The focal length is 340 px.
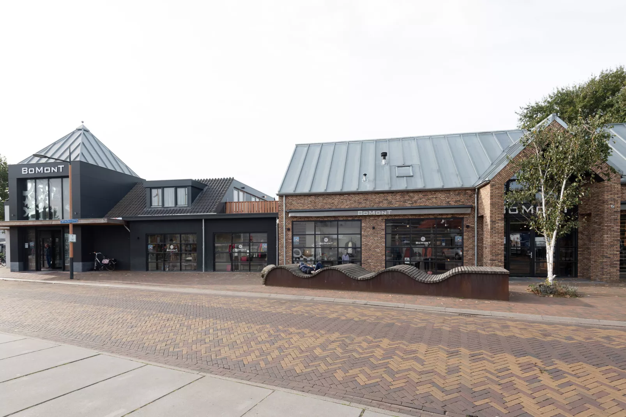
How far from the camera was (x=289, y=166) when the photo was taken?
20.1m

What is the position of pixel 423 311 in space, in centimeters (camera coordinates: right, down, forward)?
(314, 294, 967)

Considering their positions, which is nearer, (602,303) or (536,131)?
(602,303)

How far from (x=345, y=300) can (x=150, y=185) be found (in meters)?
17.3

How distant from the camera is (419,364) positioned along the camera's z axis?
5.55m

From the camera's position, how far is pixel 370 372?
5254mm

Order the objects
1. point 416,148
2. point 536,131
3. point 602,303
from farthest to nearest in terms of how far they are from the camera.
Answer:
point 416,148
point 536,131
point 602,303

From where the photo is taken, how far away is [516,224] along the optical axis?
16.4 meters

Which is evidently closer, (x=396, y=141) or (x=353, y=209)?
(x=353, y=209)

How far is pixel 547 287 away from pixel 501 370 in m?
8.42

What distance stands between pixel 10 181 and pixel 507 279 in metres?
28.9

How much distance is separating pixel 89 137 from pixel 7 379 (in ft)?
84.8

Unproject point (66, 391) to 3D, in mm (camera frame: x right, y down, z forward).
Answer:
(-3334, 2478, 4613)

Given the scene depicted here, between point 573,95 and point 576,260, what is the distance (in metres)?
18.5

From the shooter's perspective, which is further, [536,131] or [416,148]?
[416,148]

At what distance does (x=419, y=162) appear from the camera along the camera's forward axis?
736 inches

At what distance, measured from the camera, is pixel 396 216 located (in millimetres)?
16984

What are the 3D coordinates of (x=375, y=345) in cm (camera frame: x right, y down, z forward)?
(118, 260, 647)

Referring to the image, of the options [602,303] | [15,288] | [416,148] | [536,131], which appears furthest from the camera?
[416,148]

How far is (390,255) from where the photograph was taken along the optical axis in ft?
55.9

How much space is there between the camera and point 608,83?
85.0ft

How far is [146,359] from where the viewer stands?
19.1ft

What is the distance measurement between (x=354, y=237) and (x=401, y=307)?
748 cm
